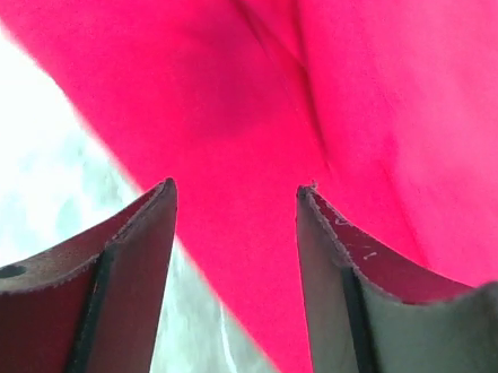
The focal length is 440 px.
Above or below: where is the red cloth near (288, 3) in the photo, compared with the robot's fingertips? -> In the photo, the red cloth near (288, 3) is above the robot's fingertips.
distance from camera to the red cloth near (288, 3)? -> Roughly 0.208 meters.
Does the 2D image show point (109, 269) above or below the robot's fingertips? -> In the 2D image, point (109, 269) is below the robot's fingertips.
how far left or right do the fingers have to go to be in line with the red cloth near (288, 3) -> Close to 0.022 meters to the right.
